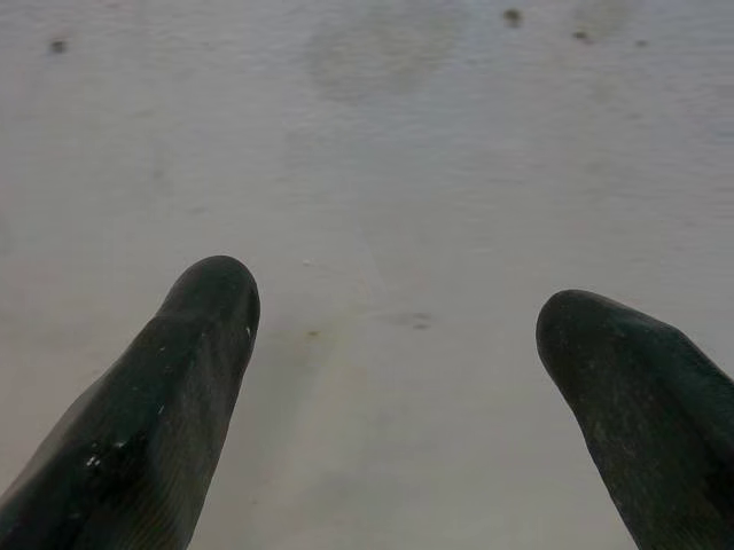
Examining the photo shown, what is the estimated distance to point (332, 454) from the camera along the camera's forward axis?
381 millimetres

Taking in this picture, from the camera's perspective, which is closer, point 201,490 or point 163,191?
point 201,490

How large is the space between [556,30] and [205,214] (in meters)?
0.211

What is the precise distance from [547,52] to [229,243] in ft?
0.667

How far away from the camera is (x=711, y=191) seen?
24.9 centimetres

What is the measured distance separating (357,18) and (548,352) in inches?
7.46

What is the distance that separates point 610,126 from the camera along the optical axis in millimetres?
237

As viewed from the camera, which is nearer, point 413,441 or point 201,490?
point 201,490

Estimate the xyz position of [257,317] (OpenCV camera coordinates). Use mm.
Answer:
(-25, 11, 101)

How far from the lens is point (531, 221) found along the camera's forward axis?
10.46 inches

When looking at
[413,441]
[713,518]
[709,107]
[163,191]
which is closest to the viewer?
[713,518]

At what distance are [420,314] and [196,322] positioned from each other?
0.784ft

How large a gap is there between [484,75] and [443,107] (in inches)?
0.96

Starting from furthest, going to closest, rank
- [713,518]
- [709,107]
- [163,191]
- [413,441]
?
[413,441] > [163,191] > [709,107] > [713,518]

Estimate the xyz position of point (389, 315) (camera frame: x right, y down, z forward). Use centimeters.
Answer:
(1.1, 3.1, 30.7)

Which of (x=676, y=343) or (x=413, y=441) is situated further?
(x=413, y=441)

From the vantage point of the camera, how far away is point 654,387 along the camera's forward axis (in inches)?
2.63

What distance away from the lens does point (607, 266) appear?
27.5 cm

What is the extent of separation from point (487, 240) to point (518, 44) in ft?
0.340

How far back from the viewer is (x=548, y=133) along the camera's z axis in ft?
0.791

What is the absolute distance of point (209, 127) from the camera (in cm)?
25.5

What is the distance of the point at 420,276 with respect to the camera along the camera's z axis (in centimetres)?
29.0

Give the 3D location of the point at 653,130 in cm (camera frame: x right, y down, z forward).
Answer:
(14.1, -6.9, 23.6)
